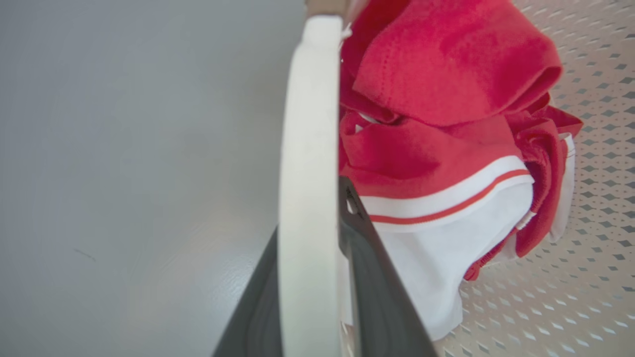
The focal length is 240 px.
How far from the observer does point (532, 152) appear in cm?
16.0

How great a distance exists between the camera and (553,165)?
0.546ft
